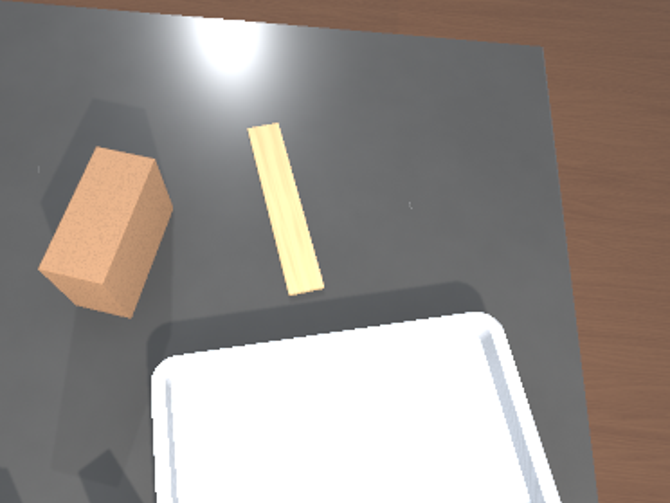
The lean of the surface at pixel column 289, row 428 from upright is 90 degrees.
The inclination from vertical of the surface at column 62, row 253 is 90 degrees.
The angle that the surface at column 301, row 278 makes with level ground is 0 degrees.
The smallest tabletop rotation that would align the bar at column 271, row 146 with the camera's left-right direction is 75 degrees.
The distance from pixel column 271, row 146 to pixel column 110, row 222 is 5 inches.
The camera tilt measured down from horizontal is 64 degrees.
